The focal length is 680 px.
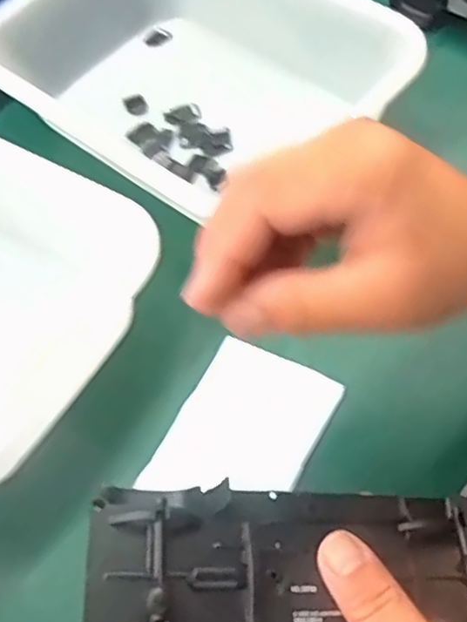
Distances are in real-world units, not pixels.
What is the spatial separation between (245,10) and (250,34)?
1.5 cm

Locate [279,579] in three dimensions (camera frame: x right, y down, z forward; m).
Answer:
(0.018, 0.103, 0.253)

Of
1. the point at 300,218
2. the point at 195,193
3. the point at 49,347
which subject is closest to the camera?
the point at 300,218

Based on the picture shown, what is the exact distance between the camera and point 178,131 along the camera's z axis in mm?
472

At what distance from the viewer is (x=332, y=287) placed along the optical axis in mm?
228

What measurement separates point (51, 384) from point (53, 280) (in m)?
0.070

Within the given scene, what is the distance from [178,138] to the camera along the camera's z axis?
468mm

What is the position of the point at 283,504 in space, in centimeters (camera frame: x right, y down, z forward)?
(2.1, 7.9, 27.1)

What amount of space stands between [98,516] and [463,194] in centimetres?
17.3

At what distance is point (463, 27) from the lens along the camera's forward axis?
472mm

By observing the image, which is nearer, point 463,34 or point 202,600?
point 202,600

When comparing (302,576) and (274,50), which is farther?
(274,50)

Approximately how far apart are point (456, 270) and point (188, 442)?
174mm

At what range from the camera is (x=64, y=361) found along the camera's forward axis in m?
0.380

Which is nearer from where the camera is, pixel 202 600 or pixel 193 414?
pixel 202 600

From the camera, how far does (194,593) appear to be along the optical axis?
0.796ft

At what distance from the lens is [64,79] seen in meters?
0.513

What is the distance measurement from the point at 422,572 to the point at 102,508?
0.440 ft

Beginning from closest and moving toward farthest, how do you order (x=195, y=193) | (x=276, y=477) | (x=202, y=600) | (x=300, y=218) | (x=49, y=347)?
(x=300, y=218)
(x=202, y=600)
(x=276, y=477)
(x=49, y=347)
(x=195, y=193)

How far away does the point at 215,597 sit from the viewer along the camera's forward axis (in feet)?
0.800

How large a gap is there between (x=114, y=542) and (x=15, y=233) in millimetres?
243

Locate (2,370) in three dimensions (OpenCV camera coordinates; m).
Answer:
(-0.127, 0.034, 0.390)

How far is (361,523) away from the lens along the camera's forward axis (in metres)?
0.276
